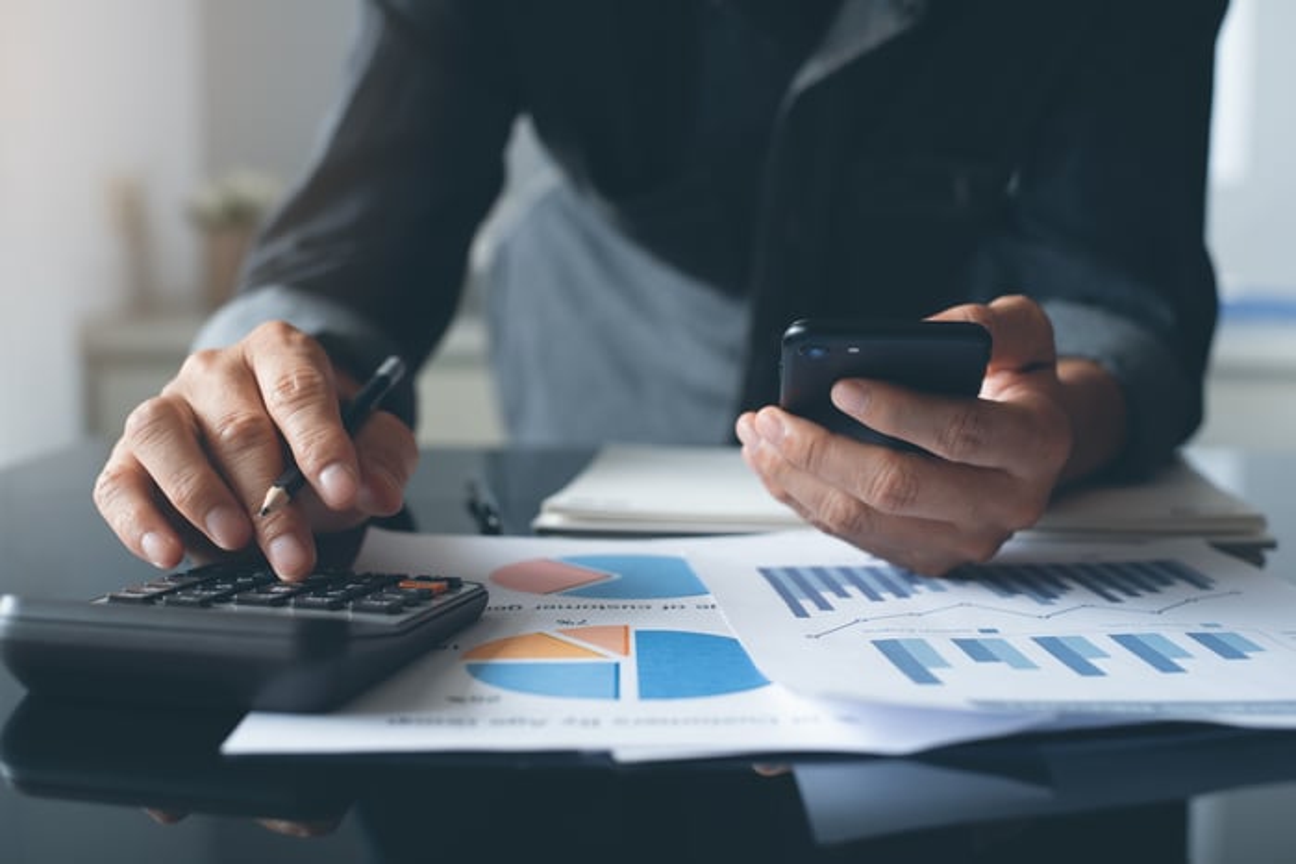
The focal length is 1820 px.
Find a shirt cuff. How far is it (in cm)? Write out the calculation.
Pixel: (319, 326)
Opposite edges: (226, 304), (413, 376)
Size in the image = √((413 − 226)² + (376 − 304)²) = 200 px
True size ≈ 8.9 cm
Depth = focal length × true size ÷ size in the image = 1820 × 8.9 ÷ 200 = 81.0 cm
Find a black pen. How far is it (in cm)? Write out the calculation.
Pixel: (348, 422)
Opposite edges: (261, 515), (402, 361)
Size in the image = √((402 − 261)² + (515 − 361)²) = 209 px
True size ≈ 7.5 cm
Depth = focal length × true size ÷ size in the image = 1820 × 7.5 ÷ 209 = 65.3 cm
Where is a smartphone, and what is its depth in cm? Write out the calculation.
Pixel: (876, 361)
Opposite edges: (780, 376), (989, 352)
Size in the image = √((989 − 780)² + (376 − 352)²) = 210 px
True size ≈ 6.8 cm
Depth = focal length × true size ÷ size in the image = 1820 × 6.8 ÷ 210 = 58.9 cm
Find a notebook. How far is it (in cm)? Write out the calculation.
Pixel: (745, 500)
Opposite edges: (545, 500), (1261, 517)
Size in the image = √((1261 − 545)² + (517 − 500)²) = 716 px
True size ≈ 29.4 cm
Depth = focal length × true size ÷ size in the image = 1820 × 29.4 ÷ 716 = 74.7 cm
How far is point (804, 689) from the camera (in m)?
0.502
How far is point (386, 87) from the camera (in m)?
0.935
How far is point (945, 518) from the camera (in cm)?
61.5
